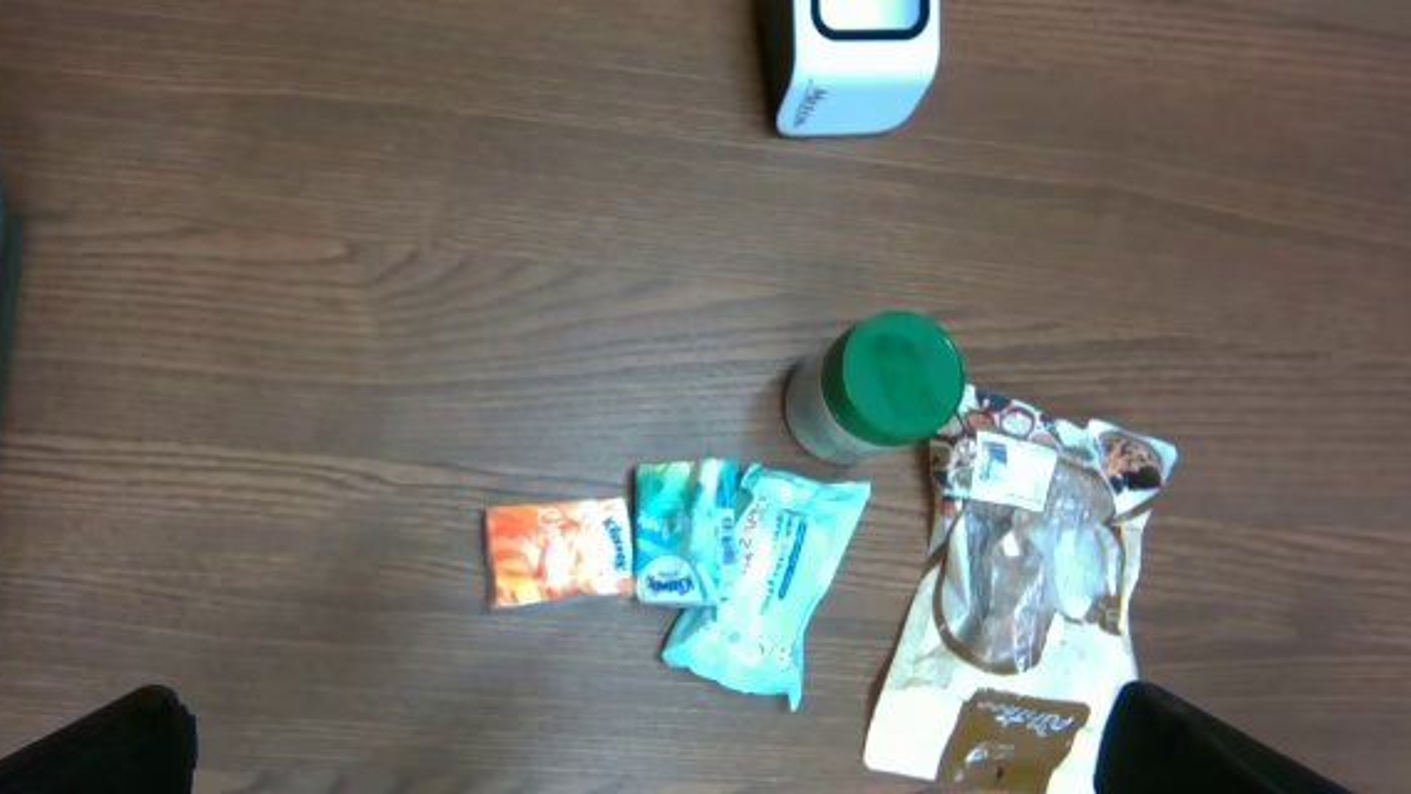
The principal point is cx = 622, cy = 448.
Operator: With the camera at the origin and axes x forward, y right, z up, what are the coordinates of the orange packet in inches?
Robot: (16.2, -1.2, -1.9)
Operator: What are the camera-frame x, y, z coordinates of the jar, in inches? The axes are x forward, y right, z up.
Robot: (15.5, 4.9, 1.0)
